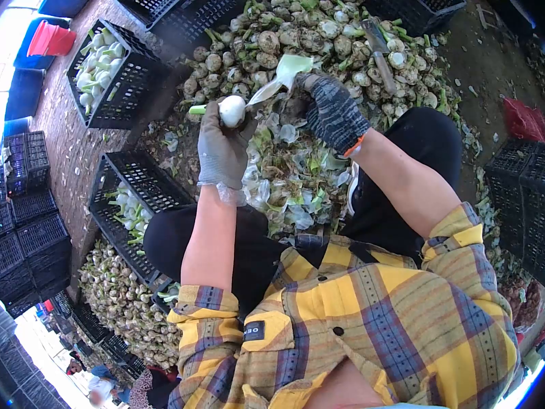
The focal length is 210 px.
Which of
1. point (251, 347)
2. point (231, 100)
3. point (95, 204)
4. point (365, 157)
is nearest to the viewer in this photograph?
point (251, 347)

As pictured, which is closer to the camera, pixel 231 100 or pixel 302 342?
pixel 302 342

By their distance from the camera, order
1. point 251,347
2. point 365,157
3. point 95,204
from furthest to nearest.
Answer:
point 95,204 → point 365,157 → point 251,347

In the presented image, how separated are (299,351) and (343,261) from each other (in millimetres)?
186

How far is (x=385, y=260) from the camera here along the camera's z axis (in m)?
0.330

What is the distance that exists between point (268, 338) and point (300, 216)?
1.502 feet

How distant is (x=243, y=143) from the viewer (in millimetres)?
321

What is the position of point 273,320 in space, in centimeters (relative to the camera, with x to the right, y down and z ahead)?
(0.2, 13.8, 22.3)

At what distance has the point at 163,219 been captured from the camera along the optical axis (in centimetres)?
30.8

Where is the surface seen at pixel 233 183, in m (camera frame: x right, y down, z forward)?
(-0.054, -0.030, 0.286)

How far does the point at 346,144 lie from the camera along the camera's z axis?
0.778ft

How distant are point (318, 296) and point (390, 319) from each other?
10.5cm

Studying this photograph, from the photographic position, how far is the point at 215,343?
20.6cm

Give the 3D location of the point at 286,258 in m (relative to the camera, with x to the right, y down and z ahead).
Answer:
(0.028, 0.106, 0.399)

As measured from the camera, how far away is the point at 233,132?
31.0 cm

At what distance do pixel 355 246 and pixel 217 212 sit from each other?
0.245 meters

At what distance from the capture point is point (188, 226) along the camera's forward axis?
30.7 centimetres

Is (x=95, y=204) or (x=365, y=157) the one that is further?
(x=95, y=204)

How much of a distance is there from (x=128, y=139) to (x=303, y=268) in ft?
2.744

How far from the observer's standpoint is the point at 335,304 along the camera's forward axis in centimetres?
22.3

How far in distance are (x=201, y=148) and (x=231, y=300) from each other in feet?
0.727

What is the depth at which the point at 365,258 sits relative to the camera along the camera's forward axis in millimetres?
339
